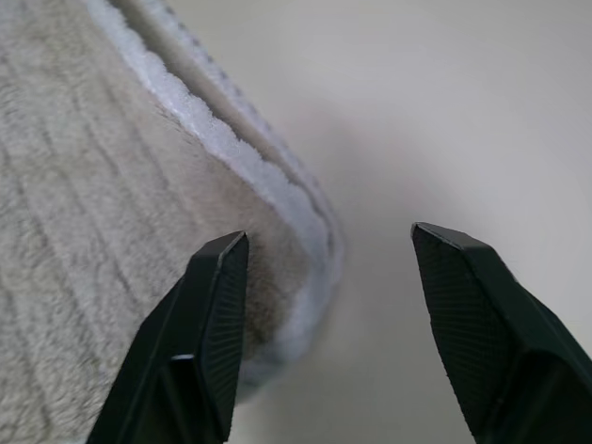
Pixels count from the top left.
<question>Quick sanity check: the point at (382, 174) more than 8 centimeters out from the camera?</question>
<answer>Yep.</answer>
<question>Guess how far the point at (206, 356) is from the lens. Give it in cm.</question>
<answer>Approx. 6.2 centimeters.</answer>
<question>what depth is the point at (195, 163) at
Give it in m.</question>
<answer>Approx. 0.109 meters.</answer>
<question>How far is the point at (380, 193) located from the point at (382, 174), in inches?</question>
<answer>Approx. 0.5 inches.</answer>
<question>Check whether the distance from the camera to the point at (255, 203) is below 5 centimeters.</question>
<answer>Nope.</answer>
